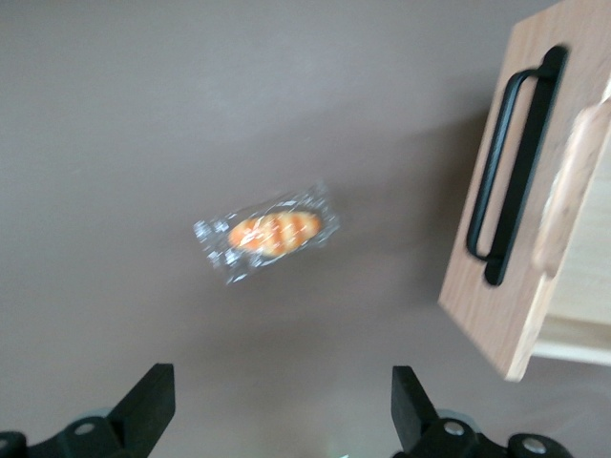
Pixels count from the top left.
<question>Report the distance the roll near 272,232 lies ahead of the fingertips along the gripper's heading. Report lengths in cm. Format: JSON</question>
<answer>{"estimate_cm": 36.7}</answer>
<question>Would moving the gripper 40 cm in its pointing direction leave it still before the handle near 516,167? Format: JSON</question>
<answer>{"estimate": false}</answer>
<question>Does the direction the gripper faces take it within 2 cm of the roll near 272,232? Format: JSON</question>
<answer>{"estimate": false}</answer>
<question>I need to line up with the handle near 516,167. How far sideways? Report lengths in cm. Format: JSON Positive means left.</question>
<answer>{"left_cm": -18.9}</answer>
